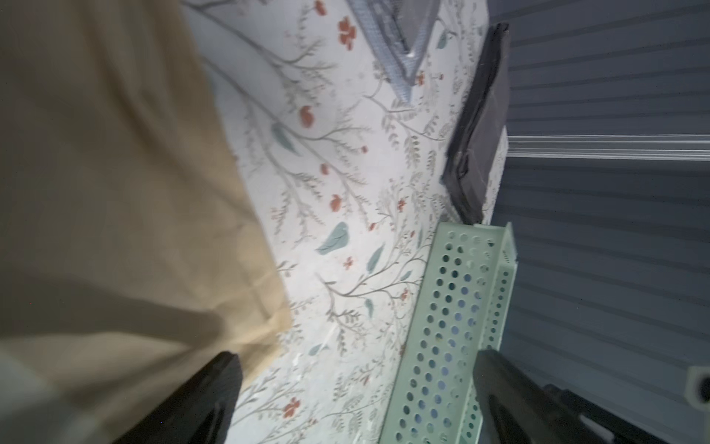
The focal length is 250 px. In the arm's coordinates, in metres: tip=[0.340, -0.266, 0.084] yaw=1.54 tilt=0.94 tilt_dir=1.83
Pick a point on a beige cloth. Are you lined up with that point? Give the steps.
Beige cloth: pixel (115, 172)
Spot straight below the gripper: (255, 301)
Error right in the image: about -0.046 m
Error up in the image: about 0.068 m
Image right, in the arm's axes = (cos(yaw), sin(yaw)) = (cos(1.54), sin(1.54)) = (0.031, 1.000)
Image up, in the arm's axes = (-sin(yaw), cos(yaw)) = (-1.000, 0.031)
Move = error right * image right + error up * image up = -0.046 * (0.031, 1.000) + 0.068 * (-1.000, 0.031) = (-0.069, -0.044) m
New position = tip + move = (0.340, -0.266) + (-0.069, -0.044) = (0.271, -0.310) m
Distance to move = sqrt((-0.069)^2 + (-0.044)^2) = 0.082 m
Lined up (within 0.02 m)? 0.082 >= 0.02, so no
